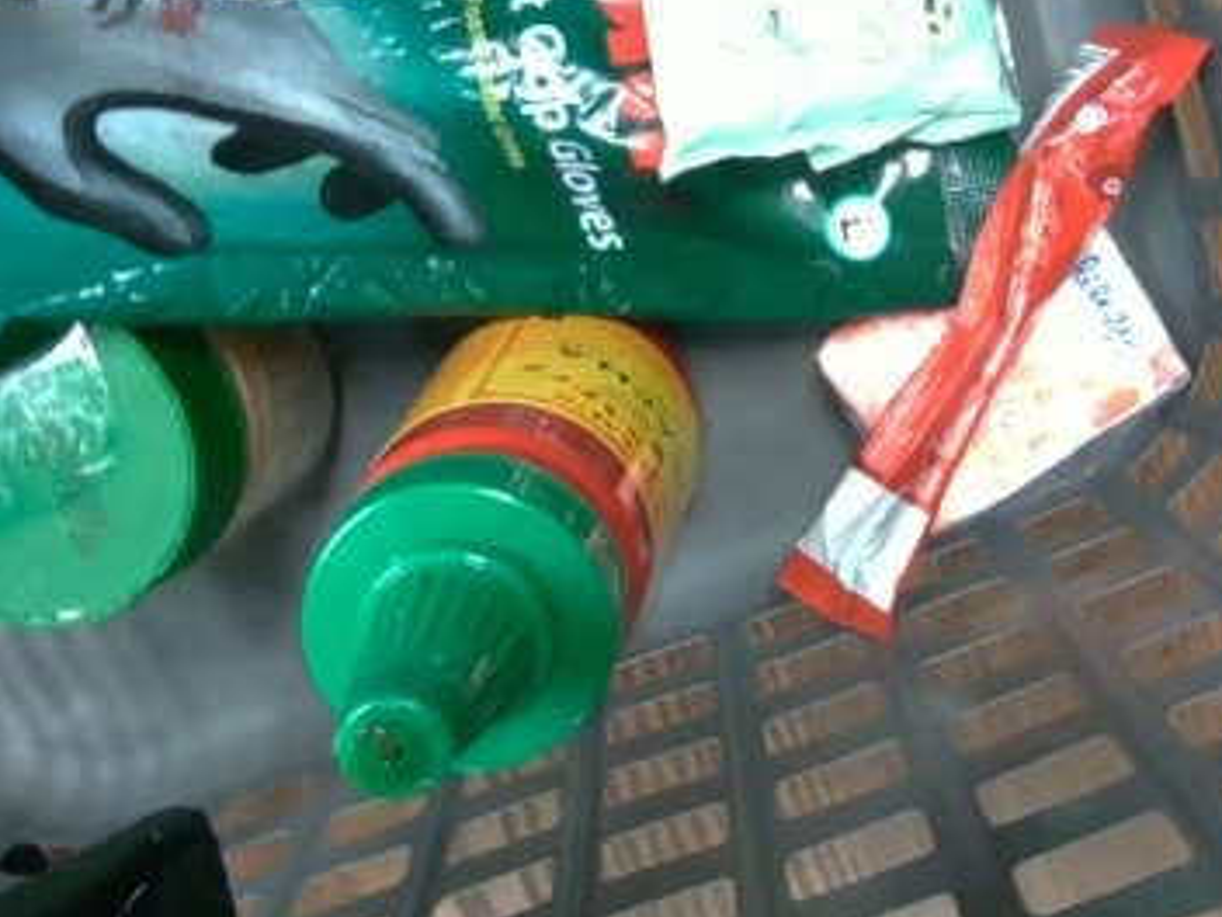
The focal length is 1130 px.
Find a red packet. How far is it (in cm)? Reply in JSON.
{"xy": [1133, 71], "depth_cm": 24.5}
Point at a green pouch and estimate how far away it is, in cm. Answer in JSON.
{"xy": [130, 85], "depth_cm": 21.5}
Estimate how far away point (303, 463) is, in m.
0.263
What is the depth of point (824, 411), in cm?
29.2
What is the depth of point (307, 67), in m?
0.236
